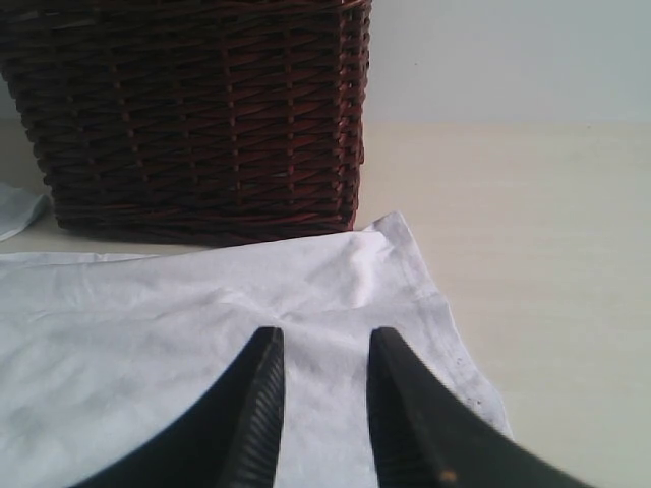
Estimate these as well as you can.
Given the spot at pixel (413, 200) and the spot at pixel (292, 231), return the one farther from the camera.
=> the spot at pixel (413, 200)
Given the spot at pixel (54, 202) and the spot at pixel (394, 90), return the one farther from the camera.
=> the spot at pixel (394, 90)
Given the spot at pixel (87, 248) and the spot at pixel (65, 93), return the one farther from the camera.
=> the spot at pixel (87, 248)
